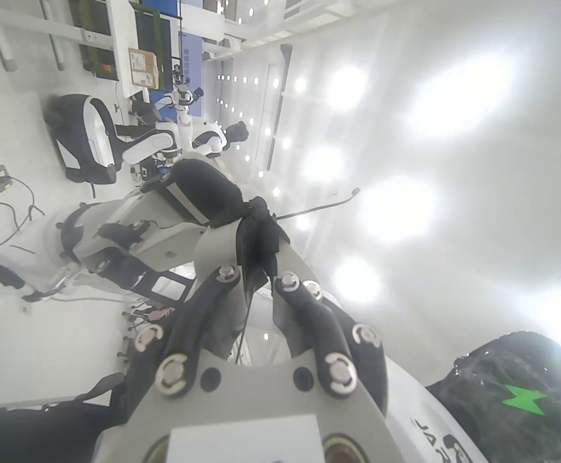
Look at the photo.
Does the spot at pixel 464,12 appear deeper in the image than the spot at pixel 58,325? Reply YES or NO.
YES

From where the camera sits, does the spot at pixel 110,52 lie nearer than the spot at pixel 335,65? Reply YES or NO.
YES

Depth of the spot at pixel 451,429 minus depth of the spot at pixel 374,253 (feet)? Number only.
-13.1

